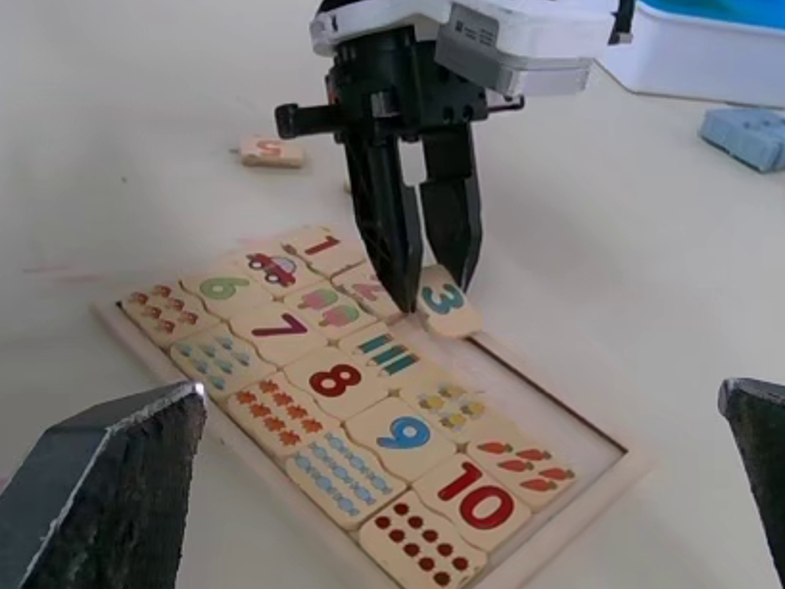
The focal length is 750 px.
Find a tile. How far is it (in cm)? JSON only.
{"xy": [423, 553], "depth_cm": 23.8}
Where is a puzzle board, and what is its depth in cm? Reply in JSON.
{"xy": [436, 472], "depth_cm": 26.5}
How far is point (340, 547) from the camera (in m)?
0.238
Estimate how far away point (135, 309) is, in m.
0.309
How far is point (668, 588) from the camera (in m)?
0.245
